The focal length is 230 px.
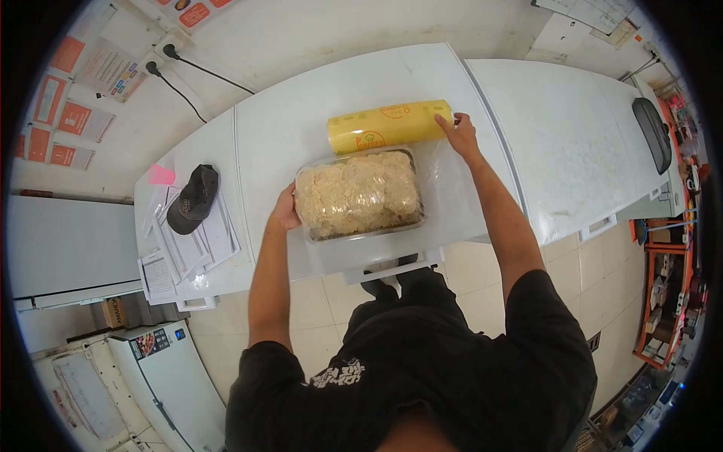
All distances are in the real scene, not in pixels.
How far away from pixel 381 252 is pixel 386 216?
0.338ft

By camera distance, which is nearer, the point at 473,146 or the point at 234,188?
the point at 473,146

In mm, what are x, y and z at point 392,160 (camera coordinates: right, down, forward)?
(68, -157, 487)

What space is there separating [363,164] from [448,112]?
25.1 cm

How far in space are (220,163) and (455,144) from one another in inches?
29.29

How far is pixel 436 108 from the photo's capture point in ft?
1.592

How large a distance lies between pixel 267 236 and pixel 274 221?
40mm

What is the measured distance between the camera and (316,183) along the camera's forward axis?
49.2 cm

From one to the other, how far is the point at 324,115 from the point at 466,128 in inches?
16.24

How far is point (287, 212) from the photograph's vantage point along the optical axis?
1.707 ft

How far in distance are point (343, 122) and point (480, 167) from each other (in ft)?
1.092

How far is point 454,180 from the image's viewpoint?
57.4 cm

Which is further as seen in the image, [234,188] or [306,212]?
[234,188]

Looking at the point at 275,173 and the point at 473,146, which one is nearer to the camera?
the point at 473,146

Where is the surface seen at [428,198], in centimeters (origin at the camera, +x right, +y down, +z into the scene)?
(17.5, -8.8, 58.3)

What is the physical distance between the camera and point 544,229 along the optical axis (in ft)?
1.836

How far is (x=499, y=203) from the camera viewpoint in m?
0.373

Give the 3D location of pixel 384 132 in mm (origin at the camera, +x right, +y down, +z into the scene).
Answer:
(56, -239, 517)

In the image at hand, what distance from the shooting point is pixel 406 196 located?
1.592 ft

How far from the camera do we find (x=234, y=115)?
26.92 inches

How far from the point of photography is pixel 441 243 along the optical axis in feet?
1.960
